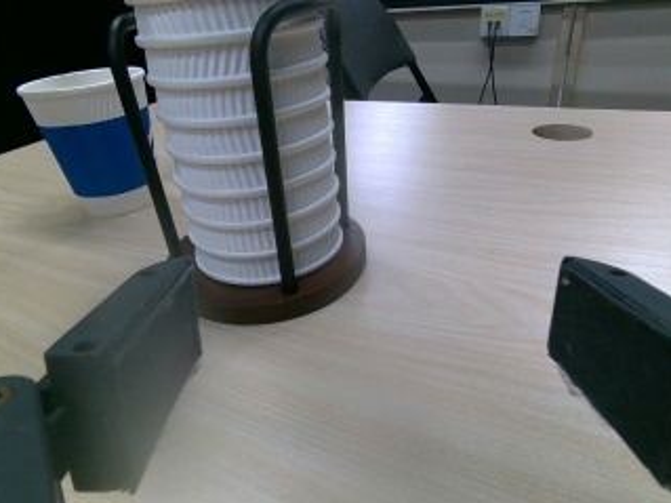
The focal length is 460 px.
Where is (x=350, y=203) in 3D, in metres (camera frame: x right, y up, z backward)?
(0.010, 0.033, -0.315)

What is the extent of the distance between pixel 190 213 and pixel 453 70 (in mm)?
1550

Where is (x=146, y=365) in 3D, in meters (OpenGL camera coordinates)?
(-0.031, -0.018, -0.074)

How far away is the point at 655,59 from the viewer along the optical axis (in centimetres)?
131.9

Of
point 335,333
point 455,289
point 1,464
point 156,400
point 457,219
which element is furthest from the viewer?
point 457,219

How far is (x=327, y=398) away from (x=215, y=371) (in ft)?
0.161

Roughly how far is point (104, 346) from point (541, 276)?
0.684 feet

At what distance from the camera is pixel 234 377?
0.601 ft

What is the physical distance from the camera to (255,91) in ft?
0.535

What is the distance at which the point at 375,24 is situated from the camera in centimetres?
102.0

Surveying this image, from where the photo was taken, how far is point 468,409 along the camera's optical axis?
161 mm

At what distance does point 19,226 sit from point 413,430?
31.8 centimetres

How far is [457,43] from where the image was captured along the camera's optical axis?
1.517m

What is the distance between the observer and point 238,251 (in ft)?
0.679

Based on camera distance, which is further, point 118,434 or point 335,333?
point 335,333

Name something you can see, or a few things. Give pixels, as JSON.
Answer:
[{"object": "wire holder", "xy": [272, 158]}]

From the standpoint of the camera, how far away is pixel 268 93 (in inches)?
6.47

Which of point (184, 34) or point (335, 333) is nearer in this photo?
point (184, 34)
